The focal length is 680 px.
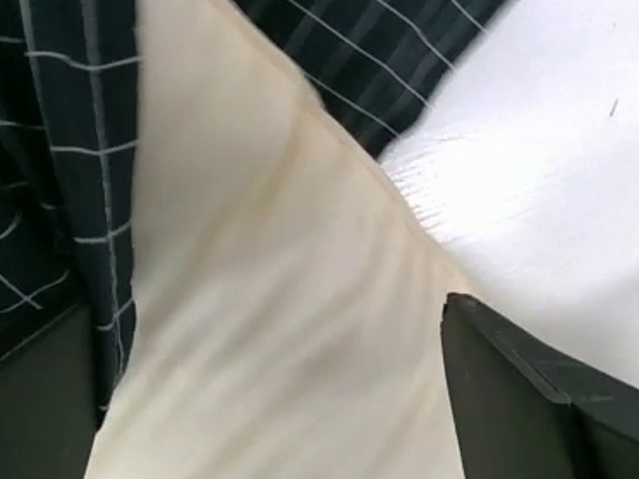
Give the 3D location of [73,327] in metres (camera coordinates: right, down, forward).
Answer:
(-0.045, 0.016, 0.120)

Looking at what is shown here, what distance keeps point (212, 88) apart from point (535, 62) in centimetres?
14.7

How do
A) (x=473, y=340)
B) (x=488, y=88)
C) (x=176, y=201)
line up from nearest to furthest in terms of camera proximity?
1. (x=473, y=340)
2. (x=176, y=201)
3. (x=488, y=88)

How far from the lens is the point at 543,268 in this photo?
11.78 inches

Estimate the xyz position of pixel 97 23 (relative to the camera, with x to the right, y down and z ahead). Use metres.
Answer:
(-0.048, -0.046, 0.141)

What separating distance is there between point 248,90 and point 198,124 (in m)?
0.016

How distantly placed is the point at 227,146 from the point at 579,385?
108 millimetres

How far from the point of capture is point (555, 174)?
0.282 meters

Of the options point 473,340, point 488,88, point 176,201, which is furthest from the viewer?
point 488,88

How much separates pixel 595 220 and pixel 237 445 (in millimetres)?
185

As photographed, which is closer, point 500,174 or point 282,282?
point 282,282

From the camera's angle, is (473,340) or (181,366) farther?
(181,366)

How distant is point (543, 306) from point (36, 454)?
249 mm

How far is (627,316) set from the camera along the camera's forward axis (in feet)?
1.069

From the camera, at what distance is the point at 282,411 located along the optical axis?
8.29 inches

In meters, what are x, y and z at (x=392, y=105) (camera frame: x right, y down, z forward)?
(0.025, -0.049, 0.243)

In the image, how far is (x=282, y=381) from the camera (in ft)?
0.677

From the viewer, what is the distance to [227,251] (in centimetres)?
18.4

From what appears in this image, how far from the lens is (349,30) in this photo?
225mm

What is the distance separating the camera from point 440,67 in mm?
245

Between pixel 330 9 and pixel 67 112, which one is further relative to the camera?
pixel 330 9

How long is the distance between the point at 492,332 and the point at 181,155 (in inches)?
3.54

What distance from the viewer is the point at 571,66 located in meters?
0.264
